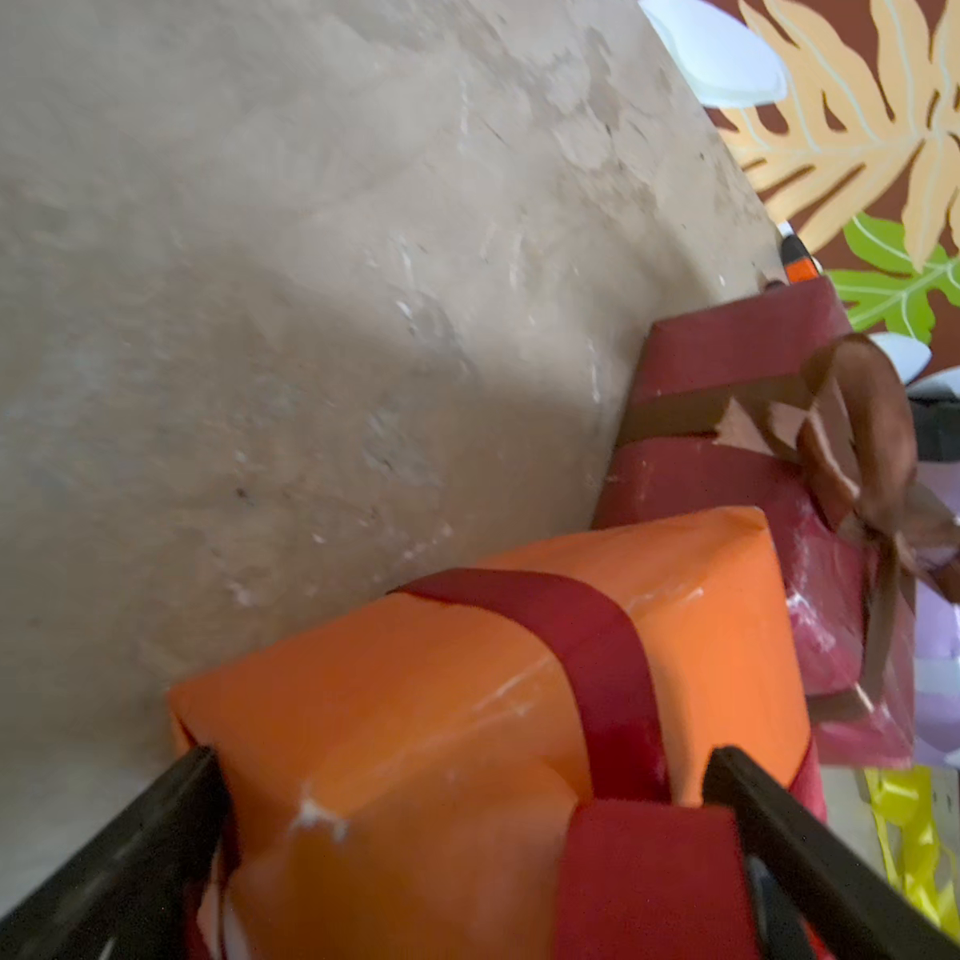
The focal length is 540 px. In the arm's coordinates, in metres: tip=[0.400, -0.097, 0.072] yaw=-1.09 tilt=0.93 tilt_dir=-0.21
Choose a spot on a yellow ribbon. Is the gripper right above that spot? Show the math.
Yellow ribbon: pixel (901, 788)
Going straight down, the gripper lands at: (474, 779)
Gap right in the picture ≈ 0.408 m
Gap up in the picture ≈ -0.094 m
Picture right, in the arm's axes = (cos(yaw), sin(yaw)) = (cos(-1.09), sin(-1.09)) = (0.462, -0.887)
Picture up, in the arm's axes = (-sin(yaw), cos(yaw)) = (0.887, 0.462)
Move = gap right * picture right + gap up * picture up = 0.408 * (0.462, -0.887) + (-0.094) * (0.887, 0.462) = (0.105, -0.405) m
Goal = tip + move = (0.400, -0.097) + (0.105, -0.405) = (0.505, -0.502) m
Distance to move = sqrt(0.105^2 + (-0.405)^2) = 0.418 m
Lined up (within 0.02 m)? 0.418 >= 0.02, so no
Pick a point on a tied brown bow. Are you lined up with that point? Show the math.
Tied brown bow: pixel (831, 418)
Going straight down, the gripper lands at: (474, 779)
Gap right in the picture ≈ 0.111 m
Gap up in the picture ≈ 0.076 m
Picture right, in the arm's axes = (cos(yaw), sin(yaw)) = (cos(-1.09), sin(-1.09)) = (0.462, -0.887)
Picture up, in the arm's axes = (-sin(yaw), cos(yaw)) = (0.887, 0.462)
Move = gap right * picture right + gap up * picture up = 0.111 * (0.462, -0.887) + 0.076 * (0.887, 0.462) = (0.119, -0.063) m
Goal = tip + move = (0.400, -0.097) + (0.119, -0.063) = (0.519, -0.160) m
Distance to move = sqrt(0.119^2 + (-0.063)^2) = 0.135 m
Lined up (within 0.02 m)? 0.135 >= 0.02, so no
